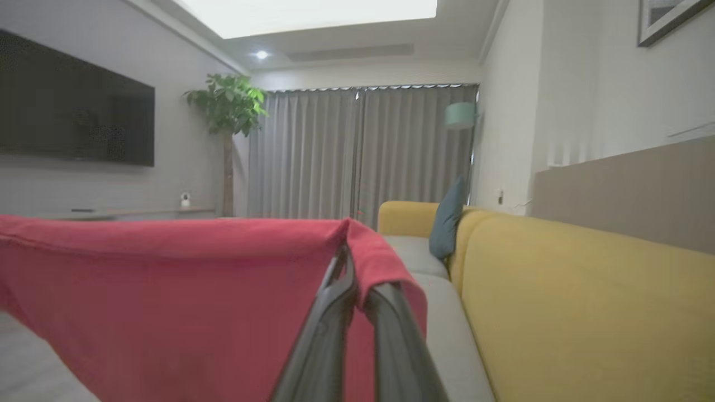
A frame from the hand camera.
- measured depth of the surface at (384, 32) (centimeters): 280.6
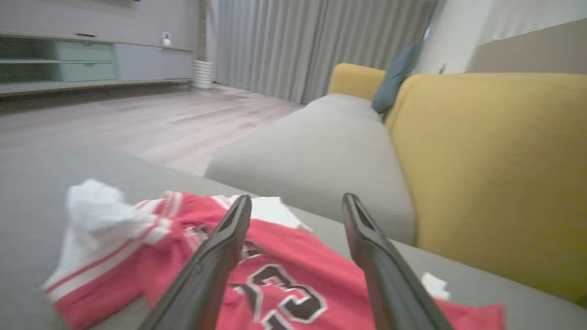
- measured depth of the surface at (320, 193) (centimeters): 53.6
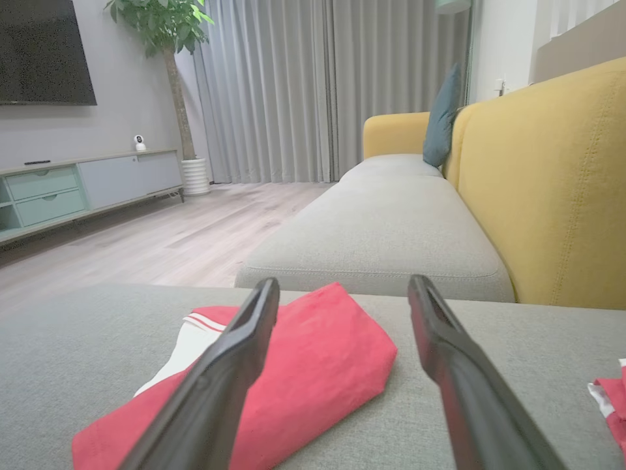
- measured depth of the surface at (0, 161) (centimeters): 213.8
